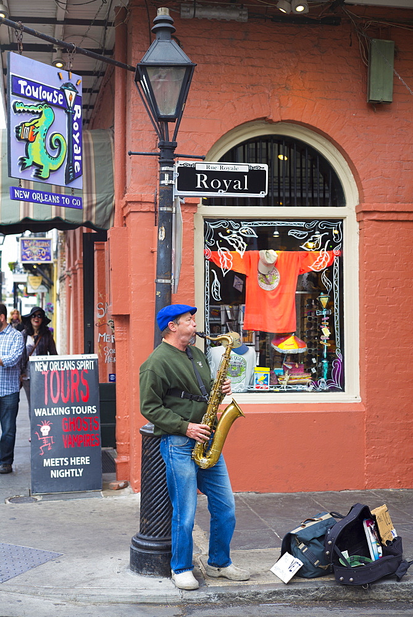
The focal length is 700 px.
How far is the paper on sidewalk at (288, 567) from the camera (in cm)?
506.2
